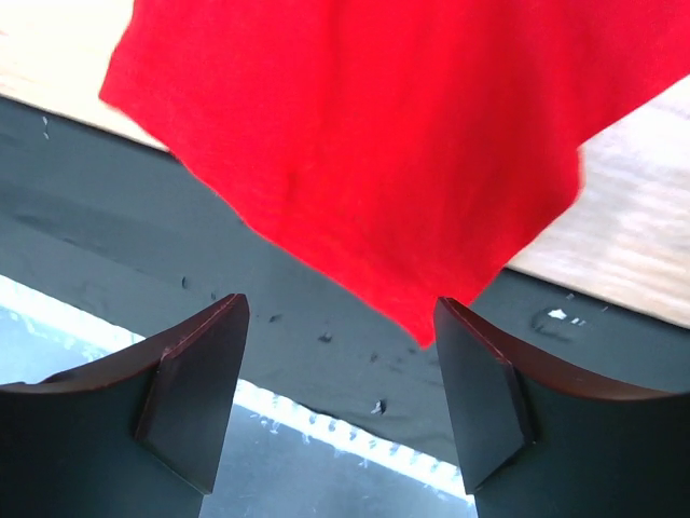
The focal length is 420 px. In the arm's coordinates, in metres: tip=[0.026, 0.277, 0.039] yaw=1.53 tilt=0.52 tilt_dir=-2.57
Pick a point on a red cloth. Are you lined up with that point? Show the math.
Red cloth: pixel (394, 140)
Where the gripper would land: (361, 273)
Error right in the picture ≈ 0.010 m
Error up in the picture ≈ 0.053 m
Picture right, in the arm's axes = (cos(yaw), sin(yaw)) = (cos(1.53), sin(1.53)) = (0.041, 0.999)
Picture up, in the arm's axes = (-sin(yaw), cos(yaw)) = (-0.999, 0.041)
Move = error right × picture right + error up × picture up = 0.010 × (0.041, 0.999) + 0.053 × (-0.999, 0.041) = (-0.053, 0.012) m
New position = tip + move = (0.026, 0.277) + (-0.053, 0.012) = (-0.027, 0.289) m
Length of the move = √((-0.053)² + 0.012²) = 0.054 m
Lined up (within 0.02 m)? 0.054 ≥ 0.02, so no
